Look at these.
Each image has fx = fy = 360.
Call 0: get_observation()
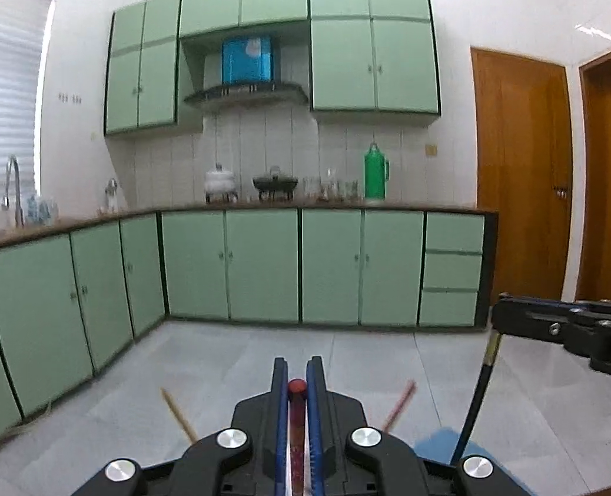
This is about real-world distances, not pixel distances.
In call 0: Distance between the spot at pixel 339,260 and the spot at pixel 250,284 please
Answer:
Approx. 0.58 m.
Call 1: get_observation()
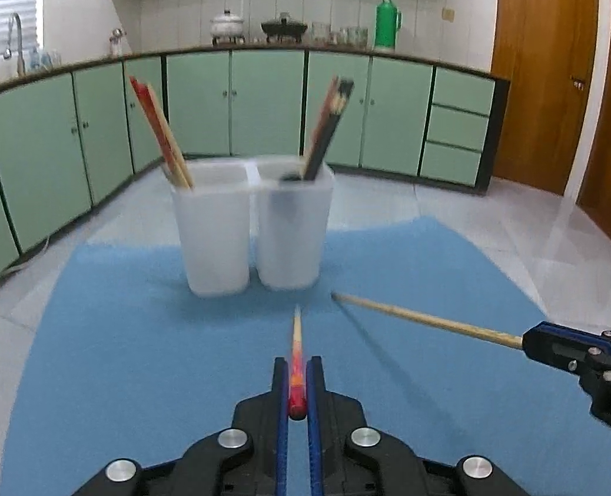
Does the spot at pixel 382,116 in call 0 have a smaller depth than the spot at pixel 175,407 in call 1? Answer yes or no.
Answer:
No.
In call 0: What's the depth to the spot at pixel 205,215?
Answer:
Approx. 2.19 m.
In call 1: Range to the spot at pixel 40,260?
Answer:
Approx. 1.25 m.
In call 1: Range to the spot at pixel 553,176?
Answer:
Approx. 2.40 m.
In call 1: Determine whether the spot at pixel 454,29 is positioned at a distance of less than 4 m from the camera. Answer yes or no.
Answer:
Yes.
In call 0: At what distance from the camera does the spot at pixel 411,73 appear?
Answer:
Approx. 1.94 m.
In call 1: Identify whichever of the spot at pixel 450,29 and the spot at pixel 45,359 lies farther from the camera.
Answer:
The spot at pixel 450,29.
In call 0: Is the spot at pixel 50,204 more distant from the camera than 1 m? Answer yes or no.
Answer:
Yes.
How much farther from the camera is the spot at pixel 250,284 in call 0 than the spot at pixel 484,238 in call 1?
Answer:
0.61 m.
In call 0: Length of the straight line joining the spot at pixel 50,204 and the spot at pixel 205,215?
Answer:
Approx. 1.00 m.
